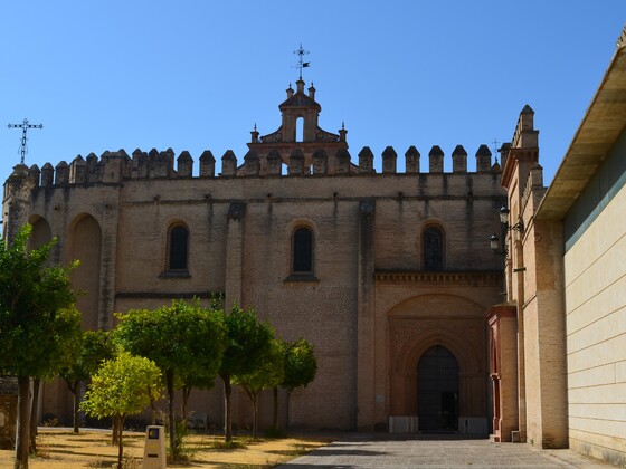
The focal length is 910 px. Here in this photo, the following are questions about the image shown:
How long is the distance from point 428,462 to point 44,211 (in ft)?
79.8

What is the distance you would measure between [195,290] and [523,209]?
15259 millimetres

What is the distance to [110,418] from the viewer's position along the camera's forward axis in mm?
36592

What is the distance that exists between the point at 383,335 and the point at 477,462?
15.7 metres

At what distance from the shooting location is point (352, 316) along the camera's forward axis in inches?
1369

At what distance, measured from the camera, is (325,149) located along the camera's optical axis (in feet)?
130

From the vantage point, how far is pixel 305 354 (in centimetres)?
3152

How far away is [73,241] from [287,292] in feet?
31.3

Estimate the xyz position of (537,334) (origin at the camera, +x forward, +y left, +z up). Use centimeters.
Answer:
(2274, -560, -250)

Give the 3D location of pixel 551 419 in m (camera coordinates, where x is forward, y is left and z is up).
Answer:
(22.34, -5.86, -4.55)

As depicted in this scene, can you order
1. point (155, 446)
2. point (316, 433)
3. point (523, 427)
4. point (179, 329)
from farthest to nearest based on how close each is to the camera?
point (316, 433)
point (523, 427)
point (179, 329)
point (155, 446)

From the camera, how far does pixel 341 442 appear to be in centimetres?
2720

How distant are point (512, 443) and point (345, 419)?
9465 mm

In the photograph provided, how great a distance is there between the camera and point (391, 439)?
2940 centimetres

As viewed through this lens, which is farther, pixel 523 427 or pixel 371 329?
pixel 371 329

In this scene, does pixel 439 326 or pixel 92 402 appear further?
pixel 439 326

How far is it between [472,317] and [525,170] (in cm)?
910

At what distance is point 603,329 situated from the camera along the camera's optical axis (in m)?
17.1

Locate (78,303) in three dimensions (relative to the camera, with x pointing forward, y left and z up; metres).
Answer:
(37.04, 9.48, -2.78)

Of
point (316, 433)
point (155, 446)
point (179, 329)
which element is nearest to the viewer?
point (155, 446)

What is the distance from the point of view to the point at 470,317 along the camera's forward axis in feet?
113

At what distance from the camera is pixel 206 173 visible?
36.9 meters

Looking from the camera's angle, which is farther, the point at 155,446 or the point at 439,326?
the point at 439,326
